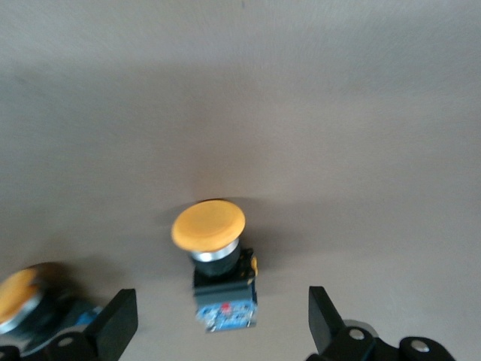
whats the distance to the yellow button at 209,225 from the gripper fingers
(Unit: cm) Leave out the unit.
4.2
